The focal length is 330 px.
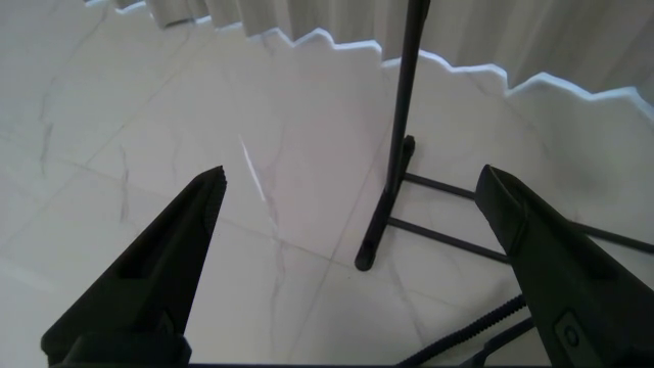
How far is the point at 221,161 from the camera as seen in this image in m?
0.936

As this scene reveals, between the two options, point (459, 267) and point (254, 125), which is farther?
point (254, 125)

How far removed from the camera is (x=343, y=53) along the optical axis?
3.857 ft

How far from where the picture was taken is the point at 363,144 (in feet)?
3.117

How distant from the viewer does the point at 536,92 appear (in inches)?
39.82

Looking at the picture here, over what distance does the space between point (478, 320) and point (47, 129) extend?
4.425 feet

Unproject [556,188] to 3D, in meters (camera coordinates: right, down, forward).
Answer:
(0.582, 0.009, 0.833)

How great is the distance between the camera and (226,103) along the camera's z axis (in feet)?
3.532

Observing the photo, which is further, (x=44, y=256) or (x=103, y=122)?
(x=103, y=122)

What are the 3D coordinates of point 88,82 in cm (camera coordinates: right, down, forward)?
(-84.7, -36.7, 117.7)

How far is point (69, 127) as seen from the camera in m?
1.060

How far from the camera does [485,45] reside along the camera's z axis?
1028 millimetres

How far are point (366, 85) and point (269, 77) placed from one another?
1.086ft

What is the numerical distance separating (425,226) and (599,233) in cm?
38.6

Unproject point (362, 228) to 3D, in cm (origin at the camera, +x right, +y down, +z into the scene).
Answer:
(9.0, 10.6, 81.2)

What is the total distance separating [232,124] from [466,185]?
0.698 metres

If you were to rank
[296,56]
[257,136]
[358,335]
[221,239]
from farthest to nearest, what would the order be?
[296,56]
[257,136]
[221,239]
[358,335]

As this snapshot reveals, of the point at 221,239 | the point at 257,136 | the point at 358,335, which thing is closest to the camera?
the point at 358,335

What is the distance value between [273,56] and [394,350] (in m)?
1.002

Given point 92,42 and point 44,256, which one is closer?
point 44,256

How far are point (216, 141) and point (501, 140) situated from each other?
2.688 feet

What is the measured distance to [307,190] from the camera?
881 mm

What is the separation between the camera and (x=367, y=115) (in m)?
1.010
